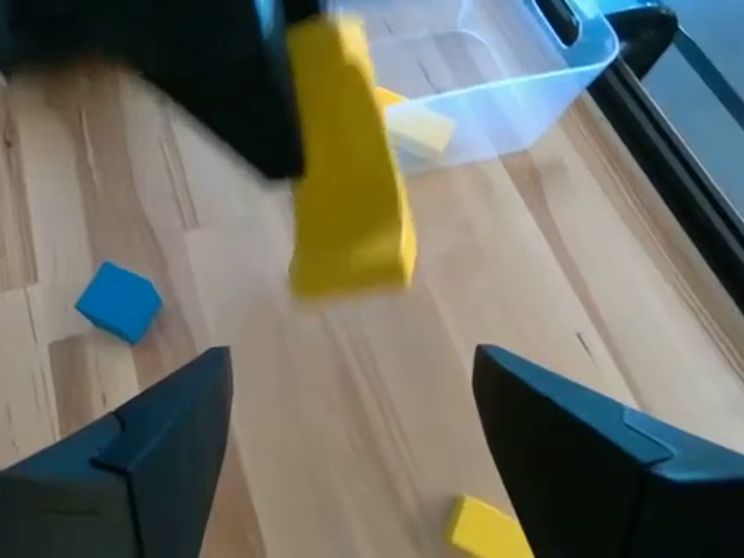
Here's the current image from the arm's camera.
Suppose the robot is aiming for the blue block @ (120, 303) but is positioned above the yellow block @ (334, 61) by mistake. To fix this, should it move right or left? -> left
If some code reports x(the yellow block @ (334, 61)) > x(the blue block @ (120, 303)) for this photo, which way across the image, right or left, does its x-axis run? -> right
If the items were listed from top to bottom as they appear in the image, would the yellow block @ (334, 61) come before the blue block @ (120, 303)? -> yes
Suppose you tipped the photo onto its side so its top edge faced right. Which of the yellow block @ (334, 61) or the blue block @ (120, 303) would sit nearer the right edge? -> the yellow block
Is it correct to say that the yellow block @ (334, 61) sits farther from the camera than the blue block @ (120, 303)? -> no
